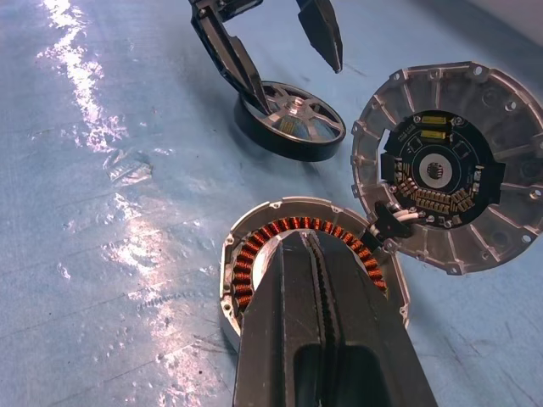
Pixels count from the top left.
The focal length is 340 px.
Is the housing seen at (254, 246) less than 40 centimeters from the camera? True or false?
True

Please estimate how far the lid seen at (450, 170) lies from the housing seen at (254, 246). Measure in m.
~0.097 meters

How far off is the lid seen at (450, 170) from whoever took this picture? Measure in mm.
142 millimeters.

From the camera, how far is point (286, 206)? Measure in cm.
Depth: 18.6 centimeters.

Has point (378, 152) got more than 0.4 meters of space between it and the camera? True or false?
False

